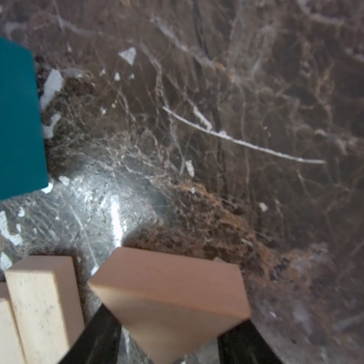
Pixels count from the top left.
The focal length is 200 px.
Q: Say the move that gets the fingers lined up with the light-wood triangle near column 171, row 296. Give it in m. Reply in plain English.
A: 0.001 metres to the right and 0.024 metres up to line up with the light-wood triangle near column 171, row 296.
Q: Depth reading at the light-wood triangle near column 171, row 296? Give it in m. Tell me briefly.
A: Approximately 0.070 metres.
